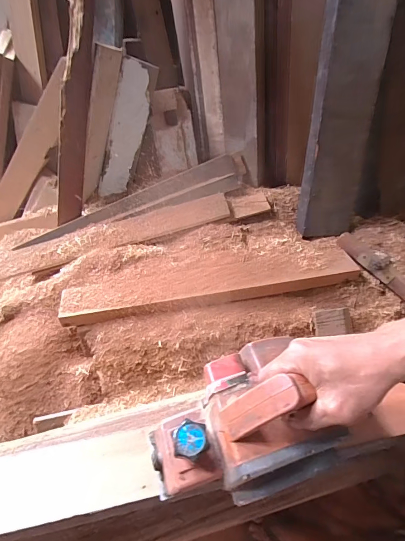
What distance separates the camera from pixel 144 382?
808 mm

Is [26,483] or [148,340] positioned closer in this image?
[26,483]

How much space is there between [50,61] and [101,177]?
350 mm

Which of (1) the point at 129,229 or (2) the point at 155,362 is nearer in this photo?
(2) the point at 155,362

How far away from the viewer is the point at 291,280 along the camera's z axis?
875mm

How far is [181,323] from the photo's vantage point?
828mm

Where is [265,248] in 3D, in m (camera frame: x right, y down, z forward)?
(0.187, -0.064, 0.998)

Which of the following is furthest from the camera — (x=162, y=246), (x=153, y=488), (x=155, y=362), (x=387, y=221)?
(x=387, y=221)

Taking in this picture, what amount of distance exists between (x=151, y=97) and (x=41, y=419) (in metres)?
0.944

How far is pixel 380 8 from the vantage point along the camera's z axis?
85.4 cm

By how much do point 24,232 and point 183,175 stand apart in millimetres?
607

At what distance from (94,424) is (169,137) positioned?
2.902ft

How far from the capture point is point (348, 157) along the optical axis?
3.317 ft

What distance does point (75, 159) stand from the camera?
1.071 meters

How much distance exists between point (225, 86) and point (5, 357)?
0.992 metres

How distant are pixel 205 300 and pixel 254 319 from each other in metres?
0.132

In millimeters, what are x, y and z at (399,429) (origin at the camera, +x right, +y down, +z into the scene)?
(260, 208, 444)

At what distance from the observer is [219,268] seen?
922mm

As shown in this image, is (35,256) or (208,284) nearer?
(208,284)

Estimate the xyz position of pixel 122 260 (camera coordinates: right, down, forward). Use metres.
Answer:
(-0.221, -0.027, 0.935)

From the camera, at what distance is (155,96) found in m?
1.039

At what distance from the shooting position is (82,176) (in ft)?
3.646

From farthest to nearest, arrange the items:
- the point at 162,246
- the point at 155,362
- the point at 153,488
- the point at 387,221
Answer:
the point at 387,221
the point at 162,246
the point at 155,362
the point at 153,488
